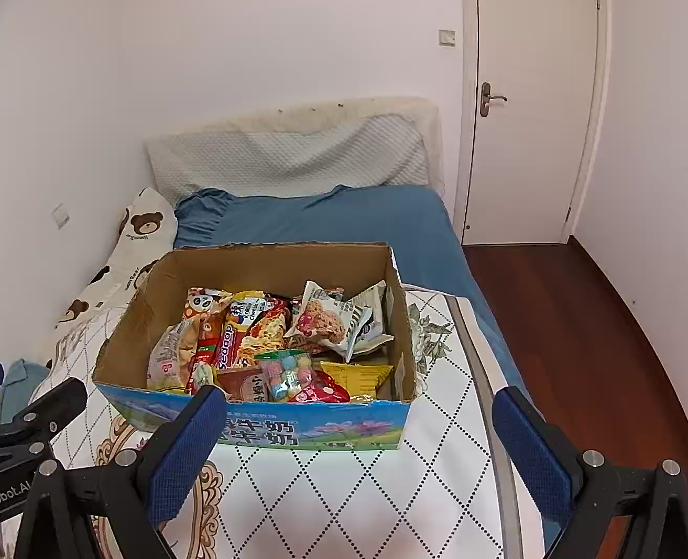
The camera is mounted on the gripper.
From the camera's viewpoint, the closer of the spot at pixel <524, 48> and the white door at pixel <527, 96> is the spot at pixel <524, 48>.
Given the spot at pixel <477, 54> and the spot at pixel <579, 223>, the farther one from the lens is the spot at pixel <579, 223>.
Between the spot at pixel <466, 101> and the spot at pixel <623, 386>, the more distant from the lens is the spot at pixel <466, 101>.
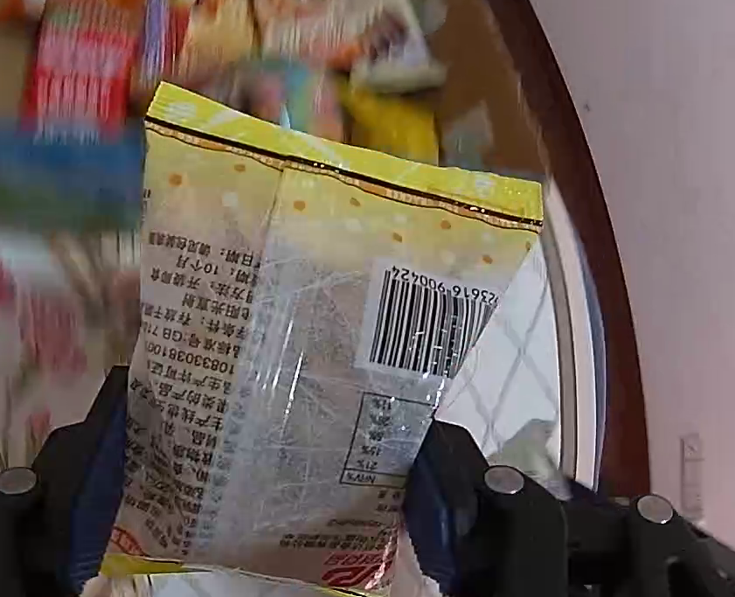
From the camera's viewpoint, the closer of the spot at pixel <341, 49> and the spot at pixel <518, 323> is the spot at pixel <341, 49>.
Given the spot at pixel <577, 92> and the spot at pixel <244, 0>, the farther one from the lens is the spot at pixel <577, 92>.
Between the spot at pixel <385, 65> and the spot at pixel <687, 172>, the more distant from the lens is the spot at pixel <687, 172>.
